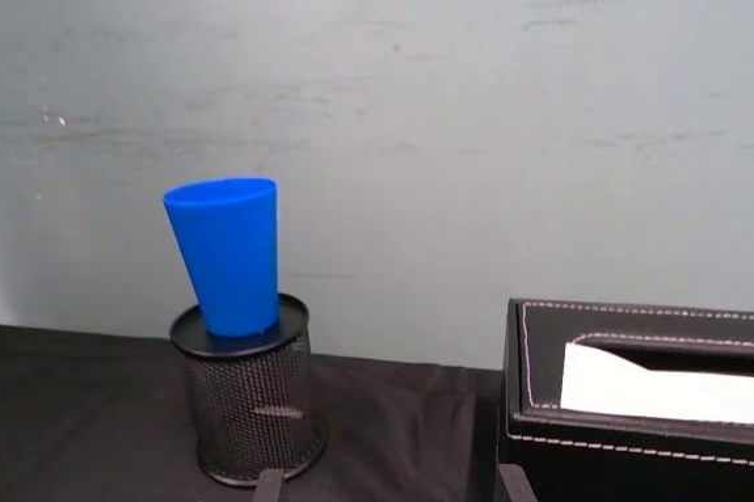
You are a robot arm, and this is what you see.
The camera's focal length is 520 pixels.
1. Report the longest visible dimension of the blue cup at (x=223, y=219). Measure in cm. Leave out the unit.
9.4
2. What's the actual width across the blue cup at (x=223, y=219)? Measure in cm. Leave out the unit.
5.0
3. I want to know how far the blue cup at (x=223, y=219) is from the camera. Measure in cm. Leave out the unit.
26.2
